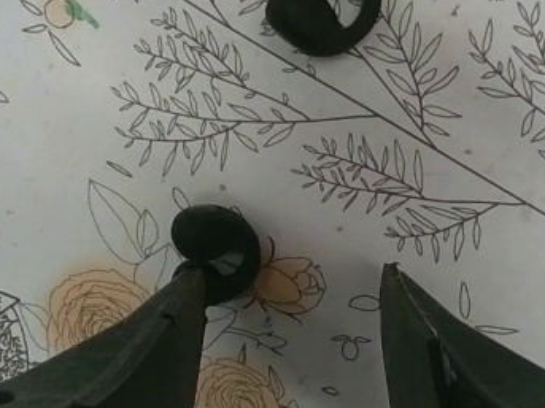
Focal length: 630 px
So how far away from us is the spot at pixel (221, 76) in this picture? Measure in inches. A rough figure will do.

6 in

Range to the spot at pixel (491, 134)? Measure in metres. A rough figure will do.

0.14 m

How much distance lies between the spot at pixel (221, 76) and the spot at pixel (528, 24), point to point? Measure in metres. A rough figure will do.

0.07 m

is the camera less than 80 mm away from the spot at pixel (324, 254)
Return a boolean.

false

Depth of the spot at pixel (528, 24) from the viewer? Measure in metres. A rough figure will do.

0.13 m

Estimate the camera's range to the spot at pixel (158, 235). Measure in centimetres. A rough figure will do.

17 cm

